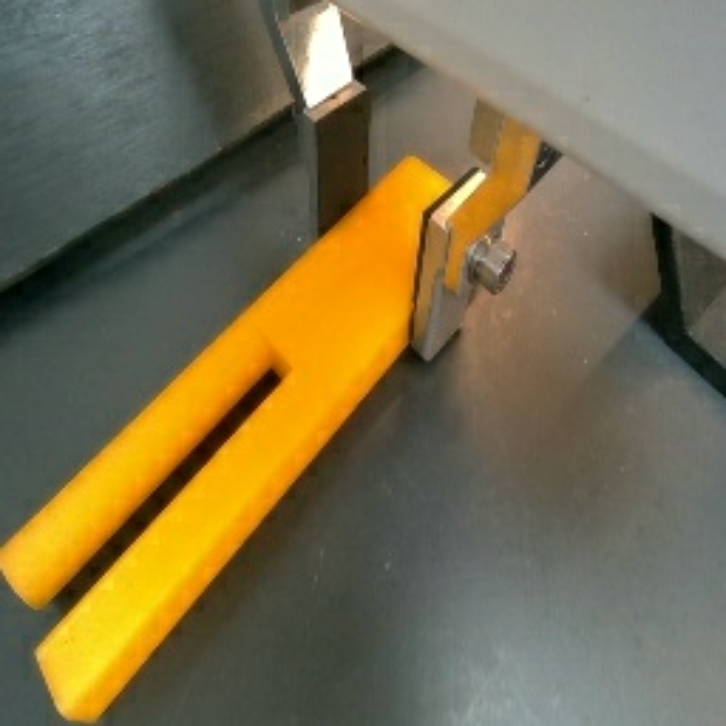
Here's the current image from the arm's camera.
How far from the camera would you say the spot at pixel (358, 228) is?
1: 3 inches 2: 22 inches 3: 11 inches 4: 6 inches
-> 4
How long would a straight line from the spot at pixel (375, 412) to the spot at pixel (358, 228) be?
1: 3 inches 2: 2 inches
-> 2
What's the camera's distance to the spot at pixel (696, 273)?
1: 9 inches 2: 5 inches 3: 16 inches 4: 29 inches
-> 2
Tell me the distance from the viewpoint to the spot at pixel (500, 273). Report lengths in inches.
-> 4 inches
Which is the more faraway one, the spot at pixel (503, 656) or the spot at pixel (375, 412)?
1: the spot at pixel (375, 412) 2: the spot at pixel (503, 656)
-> 1
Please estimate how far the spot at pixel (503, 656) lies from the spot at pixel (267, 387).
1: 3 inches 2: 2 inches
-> 1
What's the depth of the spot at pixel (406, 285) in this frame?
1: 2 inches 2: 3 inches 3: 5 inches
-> 3
